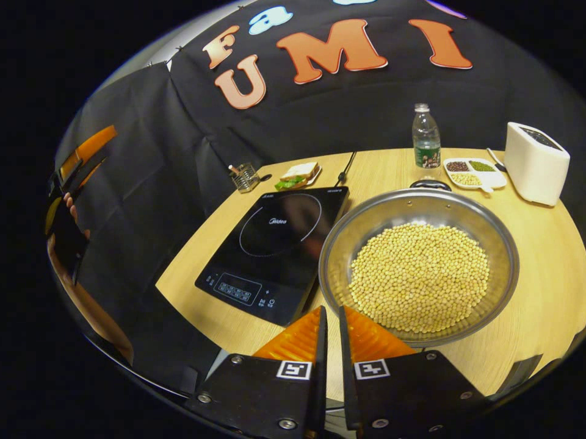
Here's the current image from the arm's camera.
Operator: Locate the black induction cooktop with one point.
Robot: x=276, y=243
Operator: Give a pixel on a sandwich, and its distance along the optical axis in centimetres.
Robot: x=299, y=175, 54.8 cm
